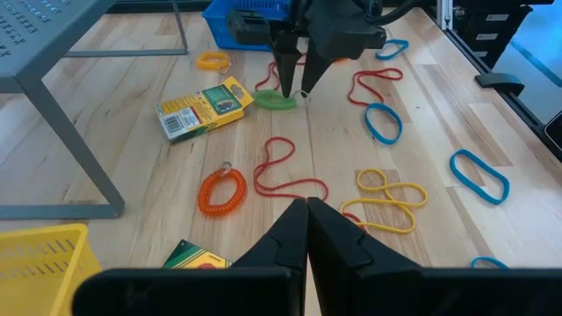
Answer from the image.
Which horizontal direction in the frame leads the orange coil to the yellow basket seen at [47, 258]?
Answer:
Left.
Which side of the jaws is the yellow-green crayon box seen at [202, 111] on in the picture, left or right?
Answer:
Left.
After the gripper moves 230 millimeters in its pointing direction, are the fingertips beyond the point level with the orange coil?
Answer:
Yes.
